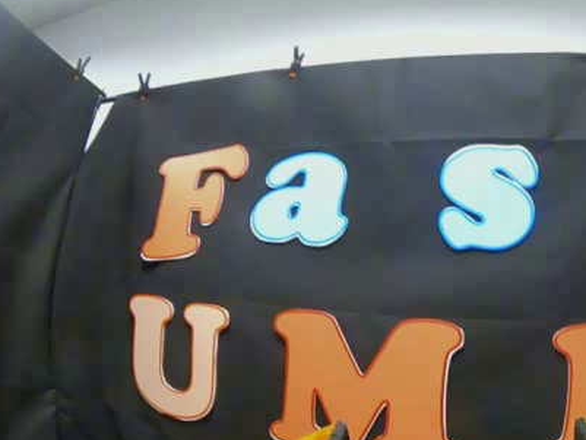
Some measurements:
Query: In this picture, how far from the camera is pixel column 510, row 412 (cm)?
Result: 65.9 cm
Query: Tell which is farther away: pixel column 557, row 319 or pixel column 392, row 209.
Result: Pixel column 392, row 209
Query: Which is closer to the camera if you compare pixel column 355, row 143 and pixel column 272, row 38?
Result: Pixel column 355, row 143
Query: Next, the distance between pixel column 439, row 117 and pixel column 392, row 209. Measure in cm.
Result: 24.8 cm
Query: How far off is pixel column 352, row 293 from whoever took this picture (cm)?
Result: 83.5 cm
